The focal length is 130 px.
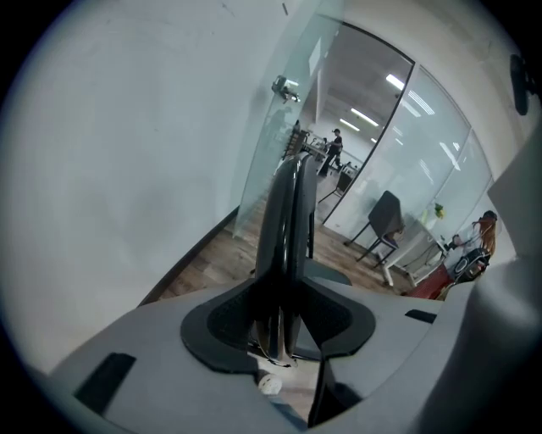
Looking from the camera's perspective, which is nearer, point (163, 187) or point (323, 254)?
point (163, 187)

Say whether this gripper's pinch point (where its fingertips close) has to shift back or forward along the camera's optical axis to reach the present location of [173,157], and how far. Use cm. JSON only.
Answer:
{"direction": "forward", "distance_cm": 21.4}

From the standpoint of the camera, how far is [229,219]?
1064 millimetres

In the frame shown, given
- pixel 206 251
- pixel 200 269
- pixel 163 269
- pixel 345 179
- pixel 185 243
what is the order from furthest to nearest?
pixel 345 179 > pixel 206 251 > pixel 200 269 > pixel 185 243 > pixel 163 269

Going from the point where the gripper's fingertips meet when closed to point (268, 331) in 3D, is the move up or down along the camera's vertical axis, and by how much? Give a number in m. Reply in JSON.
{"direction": "down", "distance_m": 0.044}

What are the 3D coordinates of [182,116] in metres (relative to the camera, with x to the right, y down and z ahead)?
(-0.263, -0.291, 0.271)

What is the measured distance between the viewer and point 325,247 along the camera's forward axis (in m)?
1.34

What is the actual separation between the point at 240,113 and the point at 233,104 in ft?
0.25

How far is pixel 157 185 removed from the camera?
31.6 cm

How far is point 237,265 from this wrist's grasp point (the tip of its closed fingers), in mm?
818

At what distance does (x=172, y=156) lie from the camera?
0.32m

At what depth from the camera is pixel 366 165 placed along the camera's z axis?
3.834 ft

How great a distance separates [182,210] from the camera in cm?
48.7

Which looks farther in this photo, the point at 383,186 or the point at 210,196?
the point at 383,186

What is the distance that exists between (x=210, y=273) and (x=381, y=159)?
1.88 m

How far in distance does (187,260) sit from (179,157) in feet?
1.98

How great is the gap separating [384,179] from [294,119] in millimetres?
1183

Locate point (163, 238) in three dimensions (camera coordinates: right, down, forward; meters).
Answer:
(-0.449, 0.092, 0.432)

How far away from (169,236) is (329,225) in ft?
5.60

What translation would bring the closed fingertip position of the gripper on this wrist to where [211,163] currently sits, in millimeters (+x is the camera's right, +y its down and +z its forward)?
(-286, -294, 414)

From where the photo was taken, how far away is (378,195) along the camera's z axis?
1.28 m

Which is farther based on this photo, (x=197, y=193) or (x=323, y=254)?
(x=323, y=254)

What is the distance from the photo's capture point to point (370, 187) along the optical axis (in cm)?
126.8

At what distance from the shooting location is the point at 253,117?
0.61 metres

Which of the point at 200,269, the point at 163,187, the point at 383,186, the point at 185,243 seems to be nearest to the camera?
the point at 163,187

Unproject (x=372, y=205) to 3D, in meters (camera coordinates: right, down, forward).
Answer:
(1.230, -0.133, 1.357)

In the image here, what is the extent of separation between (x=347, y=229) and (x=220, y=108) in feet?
6.00
